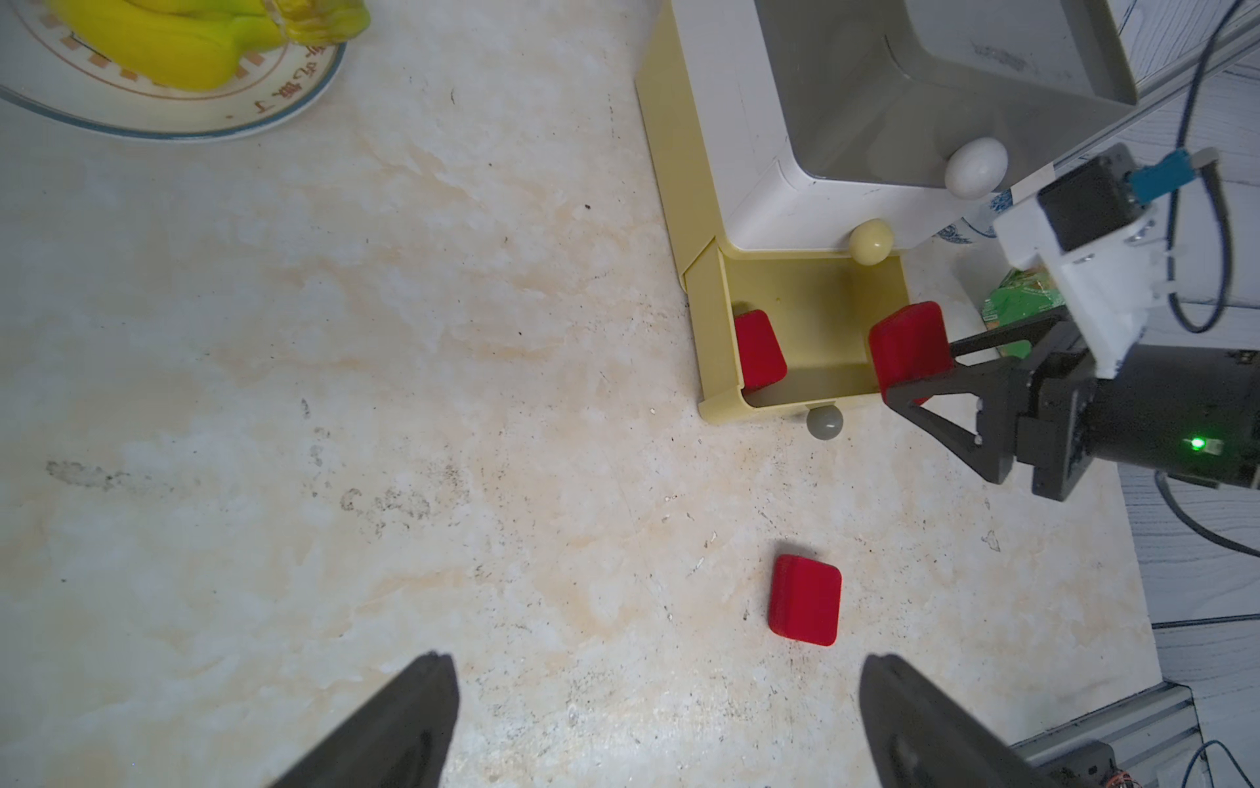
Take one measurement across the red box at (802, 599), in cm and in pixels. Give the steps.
Actual span ≈ 5.4 cm
Edges: (771, 596), (839, 603)
Span in the image = √((839 − 771)² + (603 − 596)²) = 68 px
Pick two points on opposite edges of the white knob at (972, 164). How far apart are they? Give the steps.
Actual span ≈ 2.9 cm
Edges: (958, 150), (995, 187)
Span in the image = √((995 − 958)² + (187 − 150)²) = 52 px
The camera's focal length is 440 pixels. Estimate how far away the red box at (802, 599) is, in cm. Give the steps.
Depth = focal length × actual span ÷ span in the image = 440 × 5.4 ÷ 68 = 34.9 cm
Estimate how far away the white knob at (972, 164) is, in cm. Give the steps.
Depth = focal length × actual span ÷ span in the image = 440 × 2.9 ÷ 52 = 24.5 cm
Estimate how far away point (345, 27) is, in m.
0.257
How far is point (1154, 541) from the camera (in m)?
0.569
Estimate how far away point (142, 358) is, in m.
0.230
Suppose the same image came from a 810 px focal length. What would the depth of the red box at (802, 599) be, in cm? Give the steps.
Depth = focal length × actual span ÷ span in the image = 810 × 5.4 ÷ 68 = 64.3 cm
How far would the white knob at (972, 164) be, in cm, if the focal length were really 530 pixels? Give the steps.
Depth = focal length × actual span ÷ span in the image = 530 × 2.9 ÷ 52 = 29.6 cm
